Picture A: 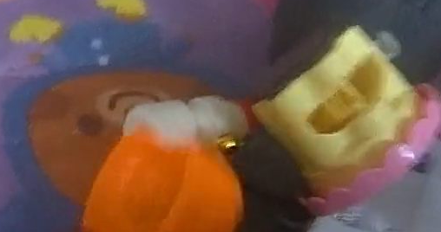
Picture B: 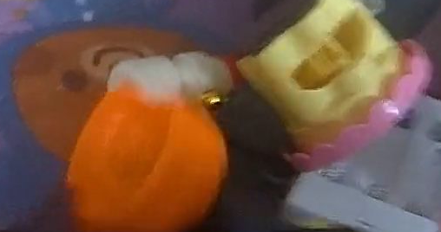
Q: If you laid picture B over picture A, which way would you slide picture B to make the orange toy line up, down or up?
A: Down
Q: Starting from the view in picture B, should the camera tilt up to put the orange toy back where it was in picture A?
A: Yes
